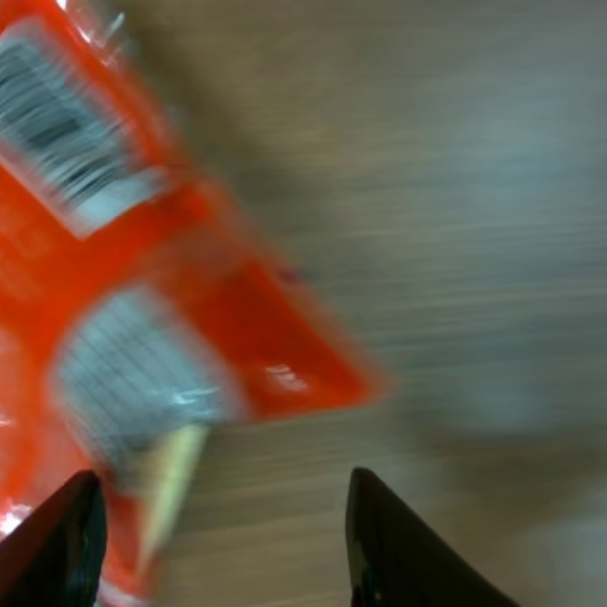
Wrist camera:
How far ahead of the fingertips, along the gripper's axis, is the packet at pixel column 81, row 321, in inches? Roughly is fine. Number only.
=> 1
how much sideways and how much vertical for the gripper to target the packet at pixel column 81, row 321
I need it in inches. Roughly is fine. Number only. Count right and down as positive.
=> (-1, -1)
